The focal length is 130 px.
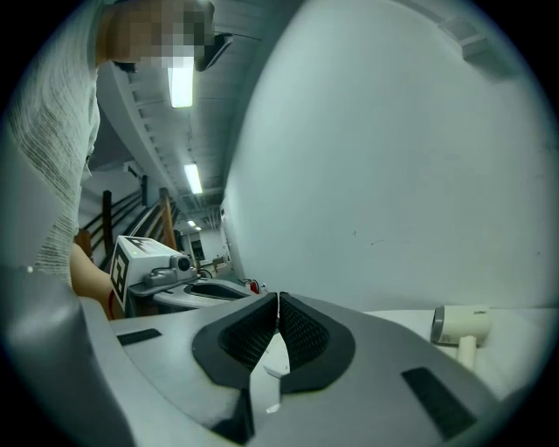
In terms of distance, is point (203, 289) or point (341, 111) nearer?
point (203, 289)

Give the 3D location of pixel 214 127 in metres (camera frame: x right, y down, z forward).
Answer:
(-0.843, -1.244, 1.363)

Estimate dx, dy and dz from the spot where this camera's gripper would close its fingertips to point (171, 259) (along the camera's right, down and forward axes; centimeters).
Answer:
(-13.0, -0.8, 3.0)

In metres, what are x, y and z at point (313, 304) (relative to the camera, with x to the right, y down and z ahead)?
(0.024, 0.057, 0.085)

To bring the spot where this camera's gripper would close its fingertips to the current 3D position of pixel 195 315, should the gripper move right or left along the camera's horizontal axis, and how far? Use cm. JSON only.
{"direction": "left", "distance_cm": 4.0}

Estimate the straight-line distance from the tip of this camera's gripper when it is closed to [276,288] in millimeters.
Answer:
1148

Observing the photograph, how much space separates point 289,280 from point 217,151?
6.951 feet

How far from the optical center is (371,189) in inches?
12.56

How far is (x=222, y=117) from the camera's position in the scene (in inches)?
49.23

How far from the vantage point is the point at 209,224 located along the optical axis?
3599 millimetres

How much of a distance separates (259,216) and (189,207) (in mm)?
2968

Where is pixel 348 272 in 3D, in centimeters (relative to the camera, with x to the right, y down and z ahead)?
(25.1, 17.9, 44.0)

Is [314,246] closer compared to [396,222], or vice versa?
[396,222]

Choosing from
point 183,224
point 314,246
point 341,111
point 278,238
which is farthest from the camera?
point 183,224

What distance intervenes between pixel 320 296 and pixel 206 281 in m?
0.616

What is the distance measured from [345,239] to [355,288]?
0.188 meters

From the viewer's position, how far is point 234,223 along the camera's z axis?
6.958 feet

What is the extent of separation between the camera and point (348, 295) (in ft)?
1.470

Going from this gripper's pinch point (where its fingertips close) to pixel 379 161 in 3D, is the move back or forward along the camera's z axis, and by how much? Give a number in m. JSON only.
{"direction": "forward", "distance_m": 0.173}

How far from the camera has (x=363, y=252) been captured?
37.5 cm

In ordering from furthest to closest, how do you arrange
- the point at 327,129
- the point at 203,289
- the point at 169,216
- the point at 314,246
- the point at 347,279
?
the point at 169,216 > the point at 314,246 > the point at 347,279 > the point at 327,129 > the point at 203,289

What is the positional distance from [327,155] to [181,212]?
3.763 meters

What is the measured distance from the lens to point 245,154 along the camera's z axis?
113.9cm

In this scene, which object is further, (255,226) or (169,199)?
(169,199)

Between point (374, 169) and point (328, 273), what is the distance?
1.419 feet

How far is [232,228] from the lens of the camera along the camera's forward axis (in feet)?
7.489

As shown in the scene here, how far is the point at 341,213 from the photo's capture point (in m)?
0.430
